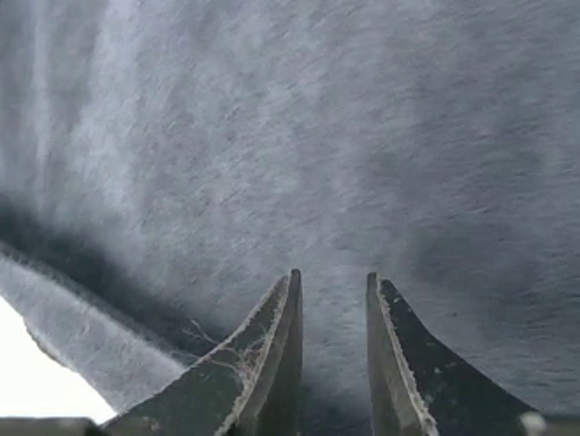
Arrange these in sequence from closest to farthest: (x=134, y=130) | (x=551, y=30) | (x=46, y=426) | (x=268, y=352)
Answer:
1. (x=46, y=426)
2. (x=268, y=352)
3. (x=551, y=30)
4. (x=134, y=130)

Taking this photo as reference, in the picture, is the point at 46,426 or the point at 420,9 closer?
the point at 46,426

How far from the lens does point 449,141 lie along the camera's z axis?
0.15m

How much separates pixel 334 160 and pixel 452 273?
41 millimetres

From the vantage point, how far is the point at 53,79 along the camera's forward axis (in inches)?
8.90

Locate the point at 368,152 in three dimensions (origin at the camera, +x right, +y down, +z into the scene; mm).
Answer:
(19, -16, 166)

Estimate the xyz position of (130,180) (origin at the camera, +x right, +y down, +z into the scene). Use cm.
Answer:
(-4.7, -1.1, 20.8)

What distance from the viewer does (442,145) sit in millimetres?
153

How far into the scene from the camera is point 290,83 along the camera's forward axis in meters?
0.18

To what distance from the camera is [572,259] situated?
0.456ft

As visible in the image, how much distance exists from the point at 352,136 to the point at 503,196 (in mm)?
41

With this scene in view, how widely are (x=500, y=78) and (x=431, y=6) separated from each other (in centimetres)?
2.3

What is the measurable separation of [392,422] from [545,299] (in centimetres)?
6.5

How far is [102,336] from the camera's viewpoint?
21.5 cm

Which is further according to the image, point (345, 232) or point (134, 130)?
point (134, 130)

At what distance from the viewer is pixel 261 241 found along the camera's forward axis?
18.9 cm

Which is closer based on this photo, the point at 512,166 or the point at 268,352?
the point at 268,352

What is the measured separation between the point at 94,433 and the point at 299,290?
116 mm

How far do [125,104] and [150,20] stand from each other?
0.084 ft

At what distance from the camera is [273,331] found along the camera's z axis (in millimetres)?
113

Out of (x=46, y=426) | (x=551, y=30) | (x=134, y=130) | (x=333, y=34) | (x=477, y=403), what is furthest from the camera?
(x=134, y=130)

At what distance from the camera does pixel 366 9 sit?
0.16 m

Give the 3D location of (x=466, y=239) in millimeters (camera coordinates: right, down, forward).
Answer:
(40, 5, 153)
